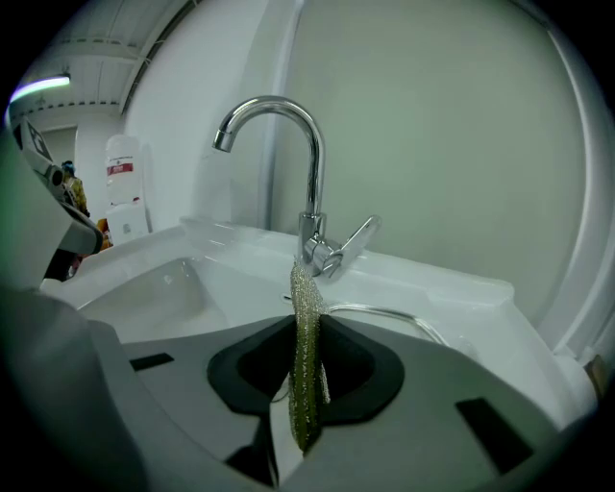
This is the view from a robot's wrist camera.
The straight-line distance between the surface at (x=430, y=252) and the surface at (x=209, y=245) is 61.3 centimeters.
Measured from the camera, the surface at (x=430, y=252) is 34.9 centimeters away.
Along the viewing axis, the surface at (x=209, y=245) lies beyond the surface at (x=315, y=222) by 11.2 centimeters.
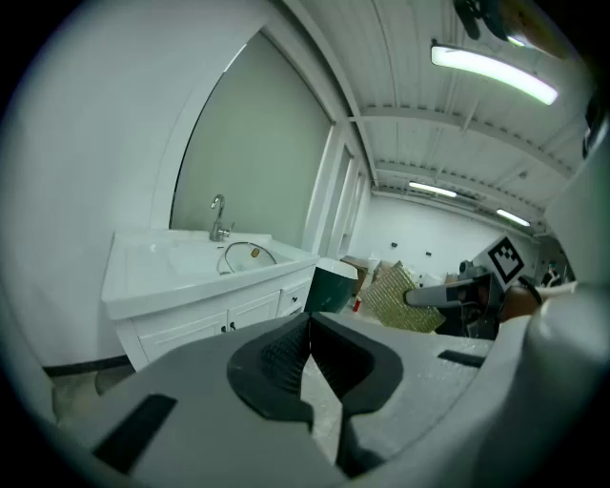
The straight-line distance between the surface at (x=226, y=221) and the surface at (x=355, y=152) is 276.6 centimeters.
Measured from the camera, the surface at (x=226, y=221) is 99.9 centimeters away.
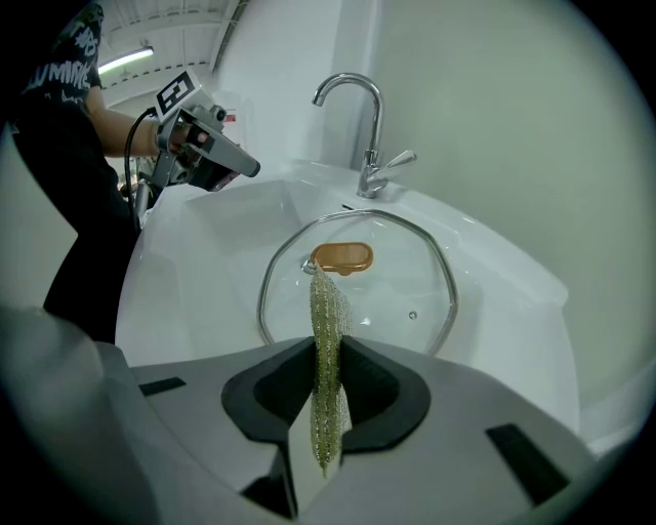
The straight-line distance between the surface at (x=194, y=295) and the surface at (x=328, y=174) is 49.6 centimeters.
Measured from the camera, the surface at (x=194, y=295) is 25.5 centimeters away.
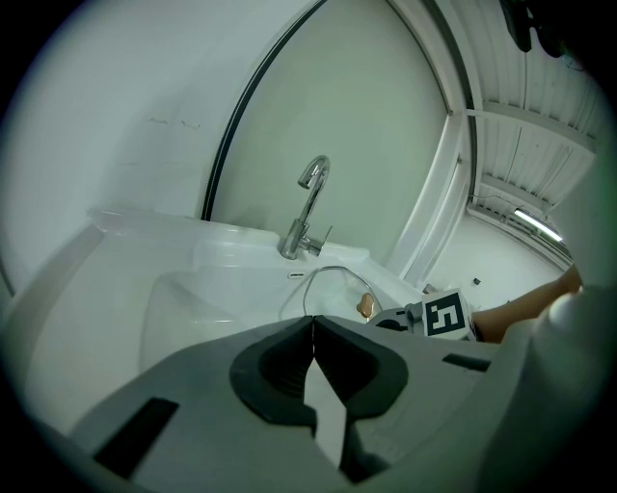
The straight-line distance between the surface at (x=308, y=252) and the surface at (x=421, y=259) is 223.6 centimeters.
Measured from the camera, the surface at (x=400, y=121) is 66.0 centimeters away.
